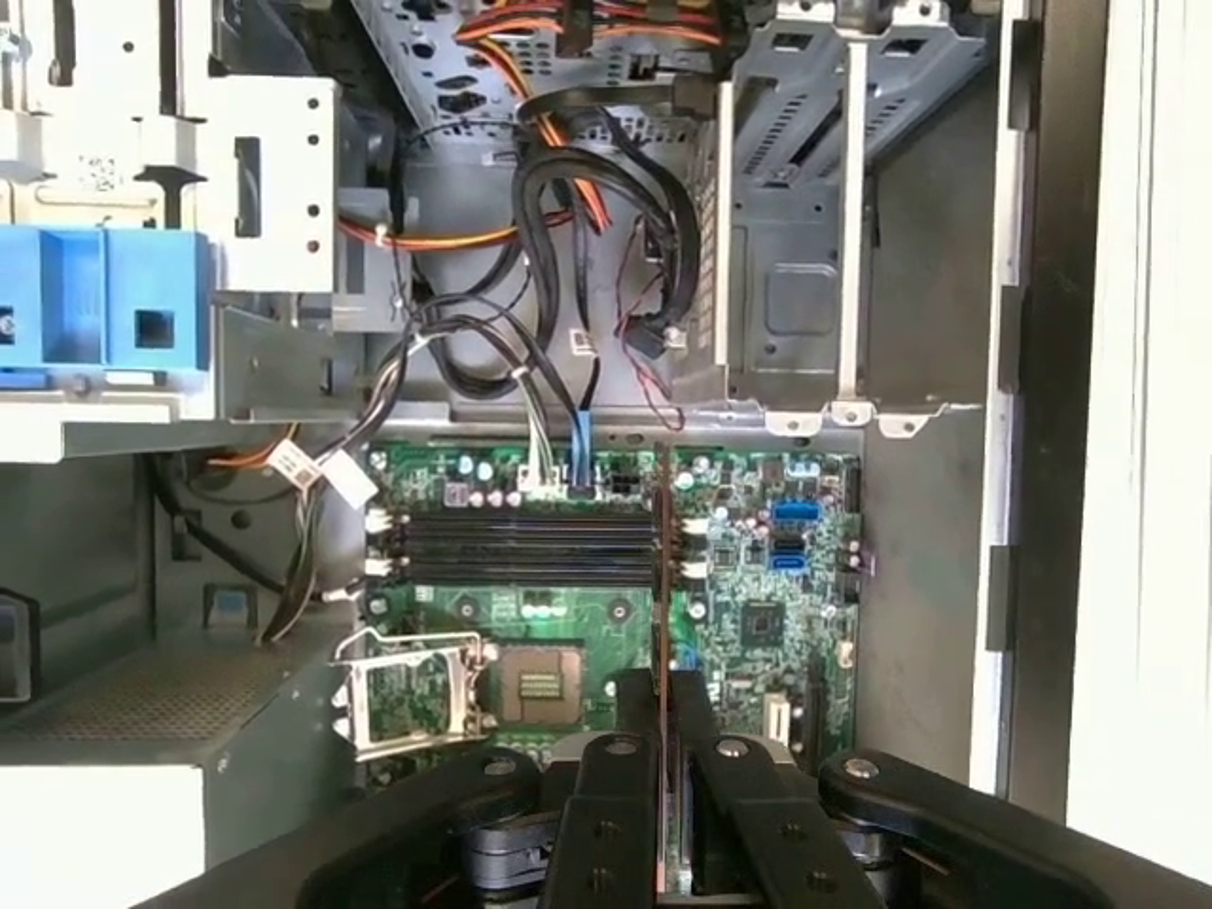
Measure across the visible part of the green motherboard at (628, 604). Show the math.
Actual size ≈ 24.2 cm
Edge pixels: (368, 600), (857, 609)
Apparent size = √((857 − 368)² + (609 − 600)²) = 489 px
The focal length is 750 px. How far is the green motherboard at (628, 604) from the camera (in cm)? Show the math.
Depth = focal length × actual size ÷ apparent size = 750 × 24.2 ÷ 489 = 37.1 cm
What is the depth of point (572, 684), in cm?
37.2
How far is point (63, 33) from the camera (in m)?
0.208
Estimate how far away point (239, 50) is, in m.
0.223
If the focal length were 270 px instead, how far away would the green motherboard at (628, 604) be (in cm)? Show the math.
Depth = focal length × actual size ÷ apparent size = 270 × 24.2 ÷ 489 = 13.4 cm
